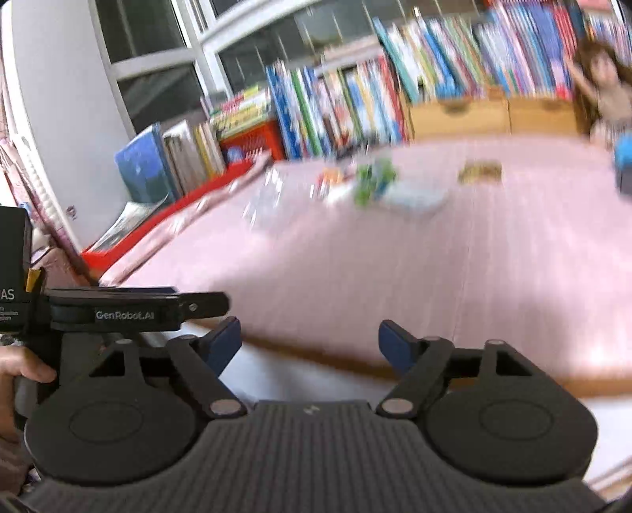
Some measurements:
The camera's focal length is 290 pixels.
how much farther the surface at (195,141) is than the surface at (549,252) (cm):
61
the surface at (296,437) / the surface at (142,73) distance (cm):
115
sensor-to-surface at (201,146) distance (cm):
83
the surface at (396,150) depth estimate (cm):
61
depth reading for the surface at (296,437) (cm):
5
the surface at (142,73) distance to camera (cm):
77
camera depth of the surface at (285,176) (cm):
69
